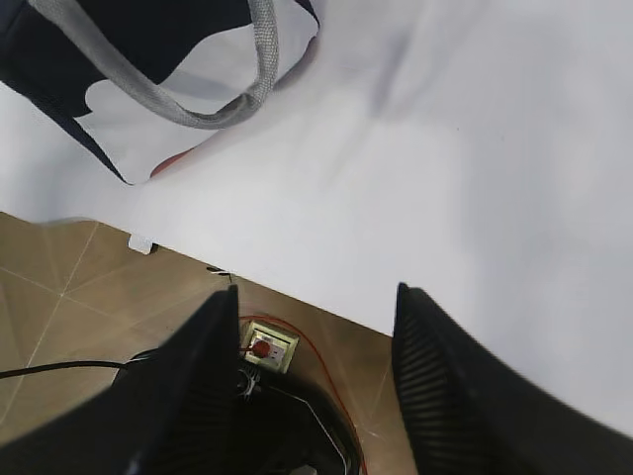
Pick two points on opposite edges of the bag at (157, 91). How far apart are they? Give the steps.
Actual span ≈ 16.3 cm
Endpoints: (16, 91), (269, 91)
Span in the image = 269 − 16 = 253 px
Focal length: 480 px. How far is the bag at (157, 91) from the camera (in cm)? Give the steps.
Depth = focal length × actual span / span in the image = 480 × 16.3 / 253 = 30.9 cm
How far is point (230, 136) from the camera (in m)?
0.461
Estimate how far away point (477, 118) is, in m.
0.434
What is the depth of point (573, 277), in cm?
39.4
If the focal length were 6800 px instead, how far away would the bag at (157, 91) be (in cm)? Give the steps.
Depth = focal length × actual span / span in the image = 6800 × 16.3 / 253 = 438.1 cm
